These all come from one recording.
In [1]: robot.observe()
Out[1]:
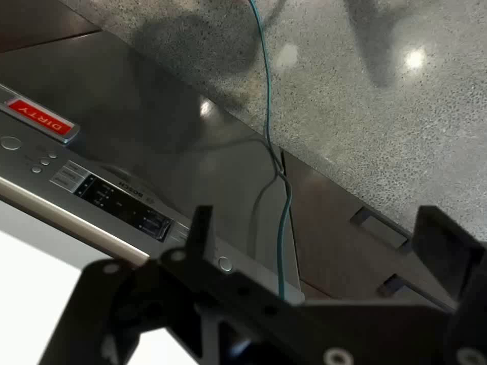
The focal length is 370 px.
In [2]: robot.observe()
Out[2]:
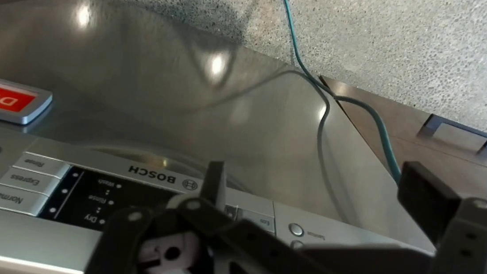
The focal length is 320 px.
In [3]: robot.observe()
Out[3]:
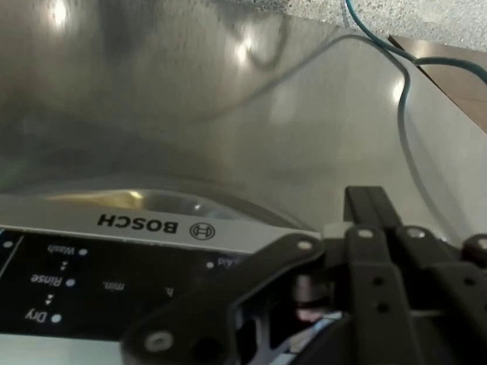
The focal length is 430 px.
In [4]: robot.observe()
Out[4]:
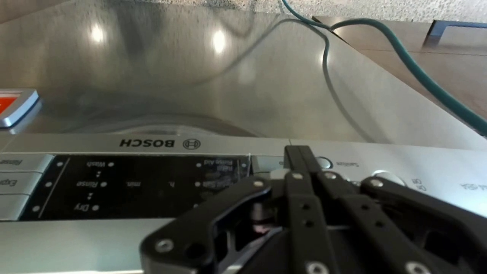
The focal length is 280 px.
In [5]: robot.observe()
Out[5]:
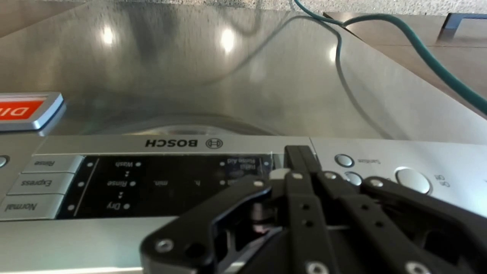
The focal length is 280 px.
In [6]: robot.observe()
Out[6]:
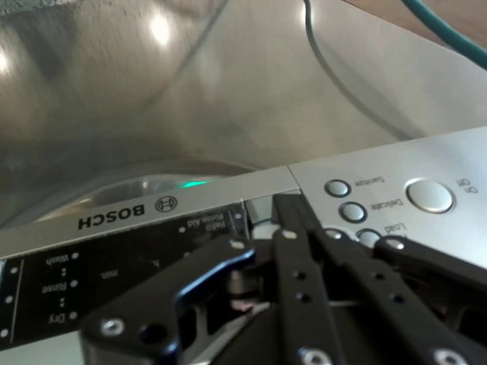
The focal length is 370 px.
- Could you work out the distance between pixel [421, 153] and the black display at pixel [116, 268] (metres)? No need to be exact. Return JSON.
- {"estimate_m": 0.17}
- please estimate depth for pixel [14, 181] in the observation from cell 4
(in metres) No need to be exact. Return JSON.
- {"estimate_m": 0.15}
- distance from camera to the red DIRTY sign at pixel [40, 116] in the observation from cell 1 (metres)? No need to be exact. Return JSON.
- {"estimate_m": 0.51}
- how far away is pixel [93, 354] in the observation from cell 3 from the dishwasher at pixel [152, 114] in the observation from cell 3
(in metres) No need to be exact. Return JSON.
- {"estimate_m": 0.22}
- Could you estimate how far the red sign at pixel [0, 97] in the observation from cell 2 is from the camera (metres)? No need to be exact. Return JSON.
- {"estimate_m": 0.27}
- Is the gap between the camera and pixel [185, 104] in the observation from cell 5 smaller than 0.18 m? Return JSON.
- {"estimate": false}
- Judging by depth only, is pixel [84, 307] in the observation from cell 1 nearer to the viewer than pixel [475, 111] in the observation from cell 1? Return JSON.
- {"estimate": true}
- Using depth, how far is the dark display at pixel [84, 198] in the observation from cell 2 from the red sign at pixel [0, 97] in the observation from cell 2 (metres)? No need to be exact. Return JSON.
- {"estimate_m": 0.14}
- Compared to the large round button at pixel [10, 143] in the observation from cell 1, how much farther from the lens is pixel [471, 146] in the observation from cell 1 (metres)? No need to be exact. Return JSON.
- {"estimate_m": 0.76}
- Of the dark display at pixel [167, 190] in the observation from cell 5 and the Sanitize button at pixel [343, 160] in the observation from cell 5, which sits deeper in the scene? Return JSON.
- {"estimate": "Sanitize button"}
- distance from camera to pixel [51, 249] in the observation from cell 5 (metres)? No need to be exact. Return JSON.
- {"estimate_m": 0.13}
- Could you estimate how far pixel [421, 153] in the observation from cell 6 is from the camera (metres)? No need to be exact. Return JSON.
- {"estimate_m": 0.21}
